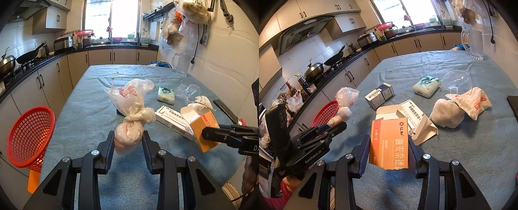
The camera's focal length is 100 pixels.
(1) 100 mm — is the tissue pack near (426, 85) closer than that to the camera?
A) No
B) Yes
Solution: A
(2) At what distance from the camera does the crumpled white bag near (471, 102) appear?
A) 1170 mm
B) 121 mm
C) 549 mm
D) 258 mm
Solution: B
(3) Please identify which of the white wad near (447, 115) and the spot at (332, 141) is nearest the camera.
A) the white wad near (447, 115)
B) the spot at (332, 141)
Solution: A
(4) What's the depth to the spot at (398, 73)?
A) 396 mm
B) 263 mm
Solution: A
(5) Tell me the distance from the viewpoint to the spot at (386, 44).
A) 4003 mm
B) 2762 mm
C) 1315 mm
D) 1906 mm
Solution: C
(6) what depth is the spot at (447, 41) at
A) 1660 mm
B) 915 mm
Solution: B
